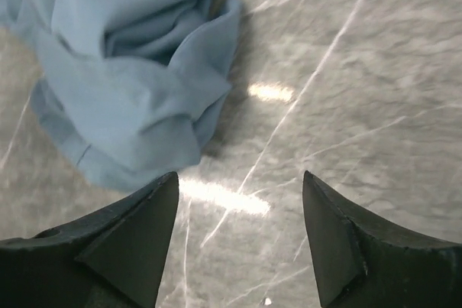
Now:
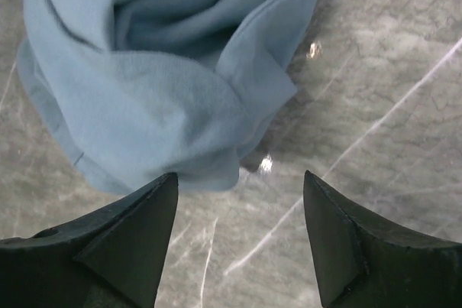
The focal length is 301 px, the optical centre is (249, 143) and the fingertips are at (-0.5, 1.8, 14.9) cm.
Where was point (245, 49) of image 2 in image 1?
[186, 54]
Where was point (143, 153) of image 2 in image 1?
[126, 126]
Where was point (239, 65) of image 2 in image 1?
[182, 63]
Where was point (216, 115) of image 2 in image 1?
[169, 93]
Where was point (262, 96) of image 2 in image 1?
[203, 86]
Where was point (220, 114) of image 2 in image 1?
[172, 92]
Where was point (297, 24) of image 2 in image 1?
[227, 44]
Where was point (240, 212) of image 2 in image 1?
[207, 191]
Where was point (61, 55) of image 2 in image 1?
[71, 75]
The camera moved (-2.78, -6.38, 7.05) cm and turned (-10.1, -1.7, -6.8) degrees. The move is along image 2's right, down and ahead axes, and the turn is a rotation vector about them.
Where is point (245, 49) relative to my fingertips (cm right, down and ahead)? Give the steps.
Same point in image 1: (186, 54)
Lens distortion: small
Without the rotation = (186, 54) rotated by (10.1, 1.7, 6.8) degrees = (206, -14)
Shift in y = -14 − 49 = -63 px
Pixels from centre = -14 − 143 = -157 px
Depth = (focal length × move down − pixels from centre × move ahead) / shift = (301 × (-6.38) − (-157) × 7.05) / (-63) = (-1920.38 − (-1106.85)) / (-63) = -813.53 / (-63) = 12.9 cm
Right of the camera = (x − centre x) × depth / focal length = (245 − 249) × 12.9 / 301 = -0.2 cm
Down from the camera = (y − centre y) × depth / focal length = (49 − 143) × 12.9 / 301 = -4.0 cm
From the fingertips = (right, down, depth) − fingertips = (-0.2, -4.0, 12.9) − (-0.5, 1.8, 14.9) = (0.3, -5.8, -2.0) cm
Between the fingers? no
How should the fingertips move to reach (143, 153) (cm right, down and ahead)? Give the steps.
Same point in image 1: (126, 126)
Lens distortion: small
Without the rotation = (126, 126) rotated by (10.1, 1.7, 6.8) degrees = (139, 58)
Shift in y = 58 − 153 = -95 px
Pixels from centre = 58 − 143 = -85 px
Depth = (focal length × move down − pixels from centre × move ahead) / shift = (301 × (-6.38) − (-85) × 7.05) / (-95) = (-1920.38 − (-599.25)) / (-95) = -1321.13 / (-95) = 13.9 cm
Right of the camera = (x − centre x) × depth / focal length = (143 − 249) × 13.9 / 301 = -4.9 cm
Down from the camera = (y − centre y) × depth / focal length = (153 − 143) × 13.9 / 301 = 0.5 cm
From the fingertips = (right, down, depth) − fingertips = (-4.9, 0.5, 13.9) − (-0.5, 1.8, 14.9) = (-4.4, -1.3, -1.0) cm
Between the fingers? maybe
